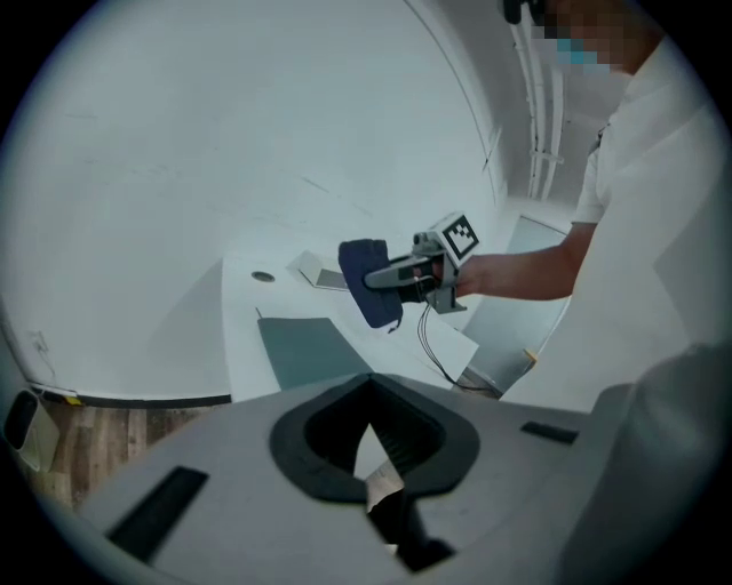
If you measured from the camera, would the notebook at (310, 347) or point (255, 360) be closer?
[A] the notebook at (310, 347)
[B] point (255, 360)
B
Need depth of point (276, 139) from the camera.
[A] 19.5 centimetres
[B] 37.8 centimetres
B
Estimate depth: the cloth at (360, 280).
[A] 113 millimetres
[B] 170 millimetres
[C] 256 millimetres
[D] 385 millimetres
C
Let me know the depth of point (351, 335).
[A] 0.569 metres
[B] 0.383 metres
B
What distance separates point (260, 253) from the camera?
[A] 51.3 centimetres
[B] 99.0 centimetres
A
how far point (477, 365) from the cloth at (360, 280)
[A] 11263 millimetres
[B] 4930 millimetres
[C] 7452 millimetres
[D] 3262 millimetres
D
